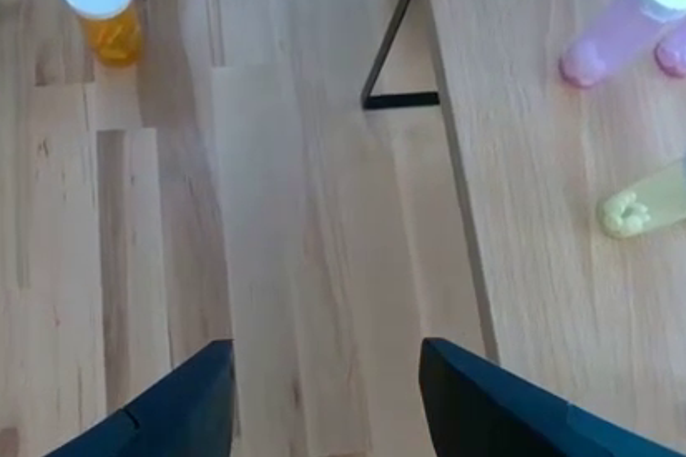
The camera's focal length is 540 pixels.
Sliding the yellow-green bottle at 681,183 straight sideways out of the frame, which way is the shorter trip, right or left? Right
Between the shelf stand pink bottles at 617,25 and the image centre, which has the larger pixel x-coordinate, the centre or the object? The object
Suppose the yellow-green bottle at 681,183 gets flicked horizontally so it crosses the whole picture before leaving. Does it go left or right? Left
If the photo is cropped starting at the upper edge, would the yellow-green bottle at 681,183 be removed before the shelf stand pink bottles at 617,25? No
